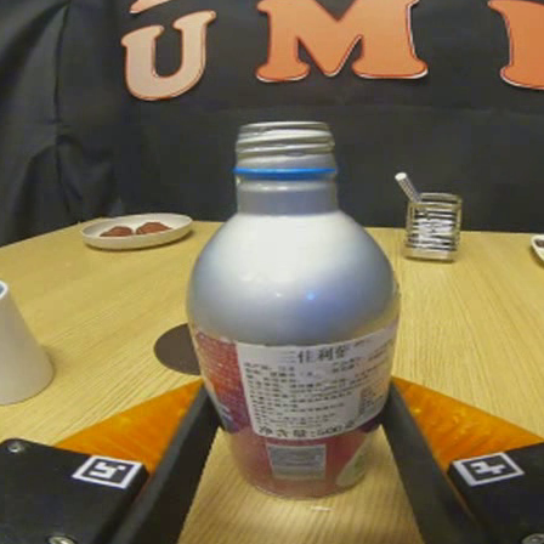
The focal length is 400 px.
Q1. Which side should I shove the plate at (117, 242) from, right or left, so it slides out of the frame across the more distant side edge?
A1. left

Q2. If only the left half of the picture were blacked out, would the plate at (117, 242) be mostly blacked out too?
A2. yes

